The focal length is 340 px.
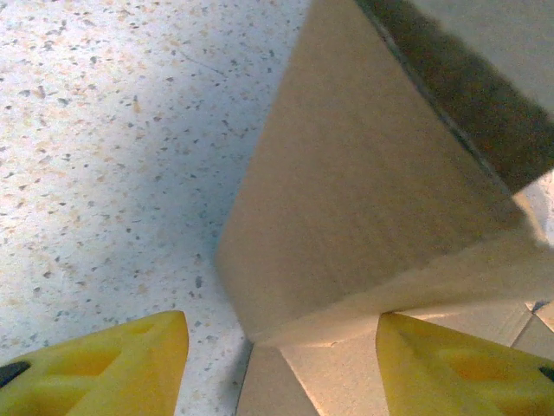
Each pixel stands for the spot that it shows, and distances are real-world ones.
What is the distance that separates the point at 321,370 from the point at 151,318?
0.131 meters

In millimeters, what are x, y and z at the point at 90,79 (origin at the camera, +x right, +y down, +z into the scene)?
(-90, -62, 161)

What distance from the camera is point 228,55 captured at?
194 mm

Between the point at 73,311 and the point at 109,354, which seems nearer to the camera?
the point at 109,354

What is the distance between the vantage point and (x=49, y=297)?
5.53 inches

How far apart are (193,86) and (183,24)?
0.036 metres

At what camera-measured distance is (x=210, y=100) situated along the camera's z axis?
0.185 m

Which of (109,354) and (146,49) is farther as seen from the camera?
(146,49)

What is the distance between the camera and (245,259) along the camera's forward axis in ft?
0.414

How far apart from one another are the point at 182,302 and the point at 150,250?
0.097ft

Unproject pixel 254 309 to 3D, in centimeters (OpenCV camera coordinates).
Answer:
(-0.9, 4.2, 13.8)

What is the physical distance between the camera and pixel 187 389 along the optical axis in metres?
0.157

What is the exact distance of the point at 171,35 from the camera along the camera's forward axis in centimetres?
18.2

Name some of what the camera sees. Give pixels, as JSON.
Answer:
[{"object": "paper box", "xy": [363, 191]}]

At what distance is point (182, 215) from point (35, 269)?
65 mm

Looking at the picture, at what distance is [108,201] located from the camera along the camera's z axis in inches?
6.14

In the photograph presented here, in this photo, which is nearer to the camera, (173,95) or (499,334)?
(173,95)

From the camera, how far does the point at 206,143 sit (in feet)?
0.591
